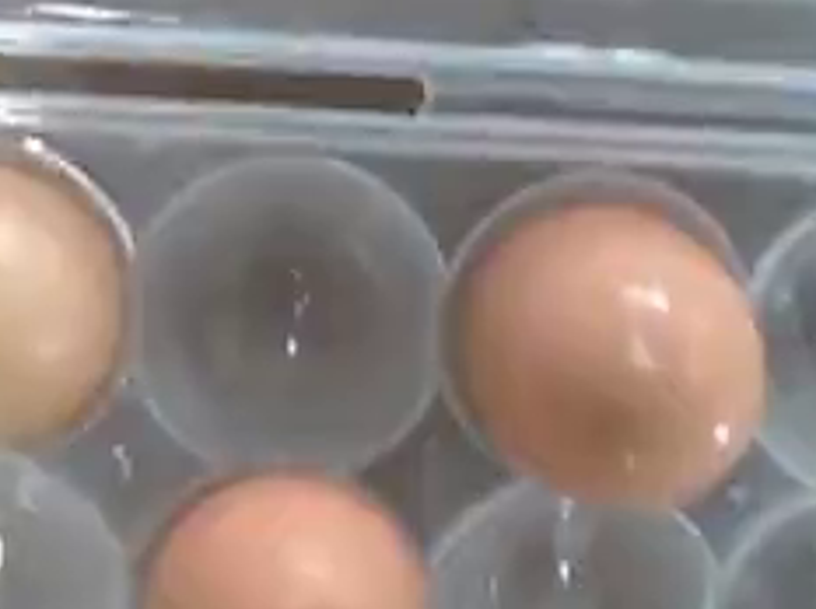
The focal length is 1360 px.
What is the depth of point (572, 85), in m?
0.20
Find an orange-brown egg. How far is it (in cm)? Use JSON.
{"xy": [604, 334], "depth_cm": 18.8}
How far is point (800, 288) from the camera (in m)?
0.21
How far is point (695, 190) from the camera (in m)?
0.20
